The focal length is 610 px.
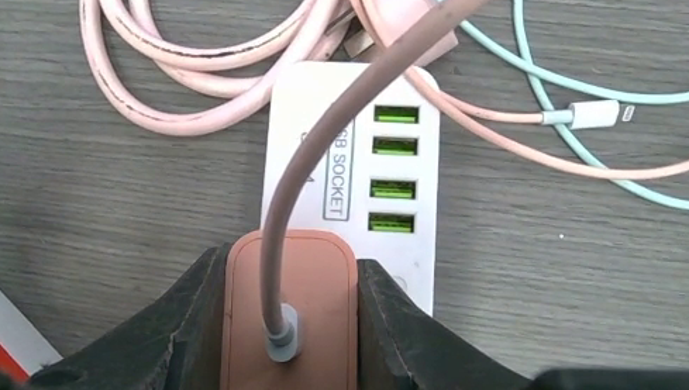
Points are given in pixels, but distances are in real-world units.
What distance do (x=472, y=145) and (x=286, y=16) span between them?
0.08 metres

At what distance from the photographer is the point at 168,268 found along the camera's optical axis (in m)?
0.20

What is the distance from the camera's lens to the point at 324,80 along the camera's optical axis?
0.579 feet

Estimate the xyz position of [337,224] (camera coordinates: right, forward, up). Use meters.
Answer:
(-0.002, 0.170, -0.008)

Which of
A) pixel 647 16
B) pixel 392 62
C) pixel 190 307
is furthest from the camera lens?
pixel 647 16

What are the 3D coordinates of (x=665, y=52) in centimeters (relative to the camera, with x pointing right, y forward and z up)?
(10.6, 20.9, 4.7)

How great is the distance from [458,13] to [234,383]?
8.4cm

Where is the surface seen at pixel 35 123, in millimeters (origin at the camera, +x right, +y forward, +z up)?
(-109, 208, 26)

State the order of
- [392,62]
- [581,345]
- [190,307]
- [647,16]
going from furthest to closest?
[647,16]
[581,345]
[190,307]
[392,62]

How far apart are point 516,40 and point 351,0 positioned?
2.39 inches

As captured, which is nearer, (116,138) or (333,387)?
(333,387)

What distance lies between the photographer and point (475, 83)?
0.21m

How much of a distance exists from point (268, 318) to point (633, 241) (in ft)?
0.44

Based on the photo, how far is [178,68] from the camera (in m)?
0.20

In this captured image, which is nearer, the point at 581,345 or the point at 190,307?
the point at 190,307

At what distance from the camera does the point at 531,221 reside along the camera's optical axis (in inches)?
7.82

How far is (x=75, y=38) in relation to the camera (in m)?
0.21

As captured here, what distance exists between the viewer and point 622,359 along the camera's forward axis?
0.625ft

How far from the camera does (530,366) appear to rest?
0.624ft

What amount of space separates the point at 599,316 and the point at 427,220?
6.7cm

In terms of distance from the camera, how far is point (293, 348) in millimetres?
120

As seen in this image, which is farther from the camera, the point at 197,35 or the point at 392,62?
the point at 197,35

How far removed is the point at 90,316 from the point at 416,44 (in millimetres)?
162
